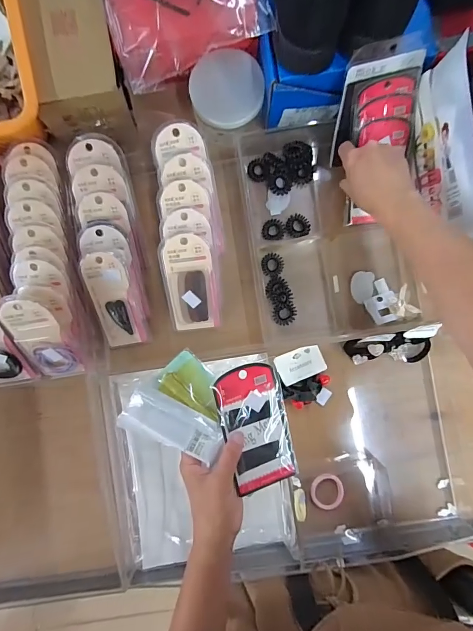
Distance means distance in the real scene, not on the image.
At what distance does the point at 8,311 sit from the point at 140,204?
221 mm

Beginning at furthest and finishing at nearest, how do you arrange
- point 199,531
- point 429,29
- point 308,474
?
1. point 308,474
2. point 429,29
3. point 199,531

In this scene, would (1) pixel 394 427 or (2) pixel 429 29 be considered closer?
(2) pixel 429 29

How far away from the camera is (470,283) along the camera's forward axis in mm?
307

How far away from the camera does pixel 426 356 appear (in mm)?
515

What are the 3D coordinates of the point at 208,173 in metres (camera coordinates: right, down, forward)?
(-0.037, -0.185, 0.465)

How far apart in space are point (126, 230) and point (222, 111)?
20.0cm

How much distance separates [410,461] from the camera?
0.527 meters

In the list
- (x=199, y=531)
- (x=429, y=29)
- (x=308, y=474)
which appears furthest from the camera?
(x=308, y=474)

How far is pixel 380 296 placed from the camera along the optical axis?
0.520m

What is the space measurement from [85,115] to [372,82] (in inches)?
13.89

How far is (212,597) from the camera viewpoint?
0.339 metres

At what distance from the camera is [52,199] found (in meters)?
0.460

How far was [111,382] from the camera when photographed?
51.4 centimetres

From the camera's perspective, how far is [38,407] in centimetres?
51.8

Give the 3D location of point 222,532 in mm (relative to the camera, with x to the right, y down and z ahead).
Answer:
(-14, 218, 359)

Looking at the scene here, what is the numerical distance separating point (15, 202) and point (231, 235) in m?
0.286

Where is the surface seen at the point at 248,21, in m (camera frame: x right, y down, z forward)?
(0.014, -0.328, 0.398)

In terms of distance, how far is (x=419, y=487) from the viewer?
20.58 inches

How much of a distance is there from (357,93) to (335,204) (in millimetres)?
137

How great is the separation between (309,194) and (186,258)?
0.681ft

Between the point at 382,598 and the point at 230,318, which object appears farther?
the point at 230,318

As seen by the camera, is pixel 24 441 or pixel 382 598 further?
pixel 24 441
